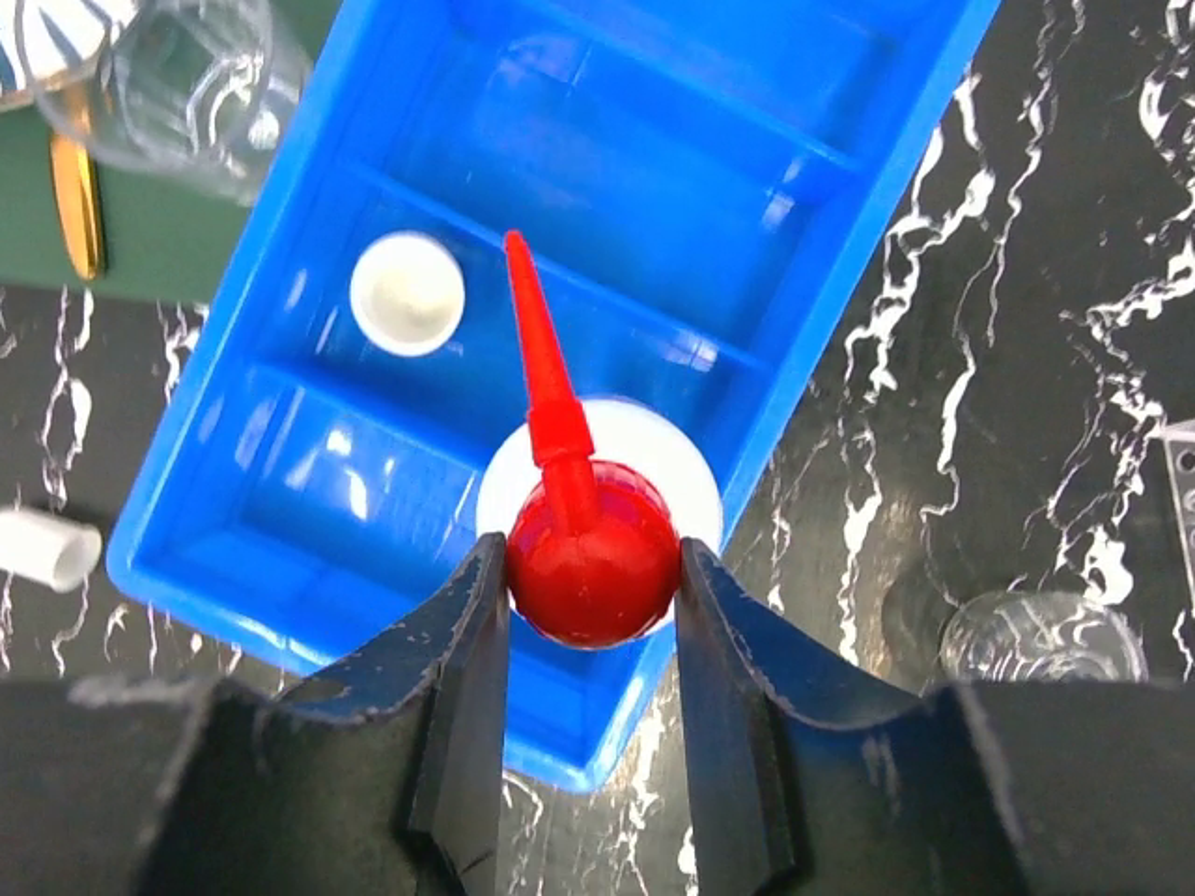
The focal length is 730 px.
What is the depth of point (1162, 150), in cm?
33.5
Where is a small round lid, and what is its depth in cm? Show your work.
Pixel: (407, 292)
Edge pixels: (407, 232), (407, 355)
Size in pixels = 355 - 232 = 123 px
Real size ≈ 4.8 cm
Distance from the camera = focal length × real size / size in pixels = 730 × 4.8 / 123 = 28.5 cm
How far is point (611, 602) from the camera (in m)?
0.128
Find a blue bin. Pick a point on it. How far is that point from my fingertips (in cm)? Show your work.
Where the fingertips would meet: at (596, 551), depth ≈ 14.9 cm
Blue bin: at (747, 167), depth ≈ 31.7 cm
Ahead = object depth - fingertip depth = 31.7 - 14.9 = 16.8 cm
Right of the fingertips ≈ 6.4 cm
Down from the fingertips ≈ -14.5 cm
Distance = √(ahead² + right² + down²) = √(16.8² + 6.4² + (-14.5)²) = 23.1 cm
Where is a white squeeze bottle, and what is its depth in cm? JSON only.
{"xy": [548, 372], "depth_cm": 13.8}
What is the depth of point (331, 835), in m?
0.055
